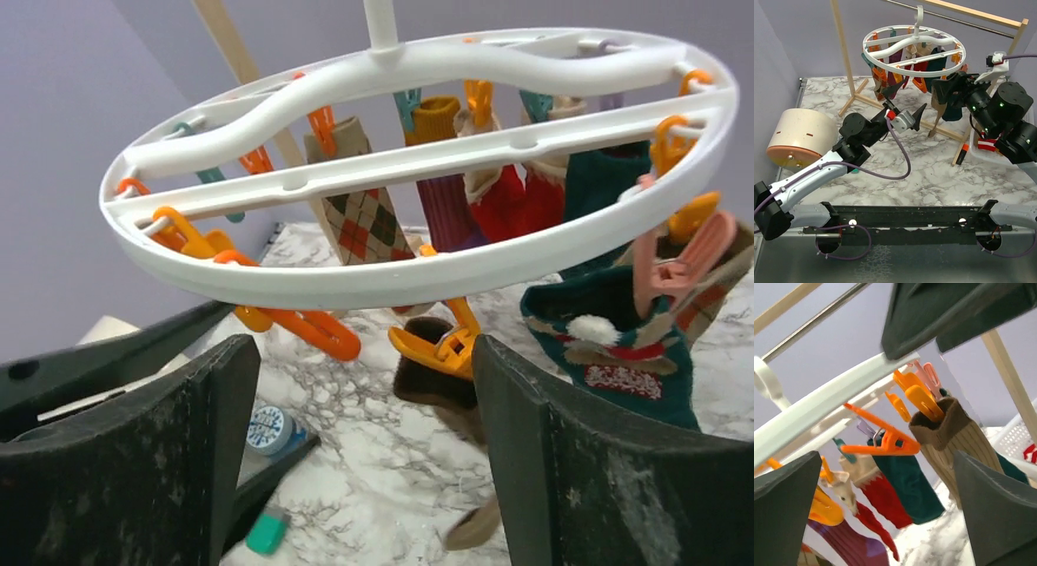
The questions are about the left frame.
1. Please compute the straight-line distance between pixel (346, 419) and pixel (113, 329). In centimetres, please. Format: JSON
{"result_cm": 32.9}
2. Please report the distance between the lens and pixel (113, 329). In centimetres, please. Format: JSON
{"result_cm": 56.5}
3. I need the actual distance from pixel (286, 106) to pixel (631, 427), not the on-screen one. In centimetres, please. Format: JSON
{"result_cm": 24.2}
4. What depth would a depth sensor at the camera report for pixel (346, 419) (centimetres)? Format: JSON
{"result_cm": 66.5}
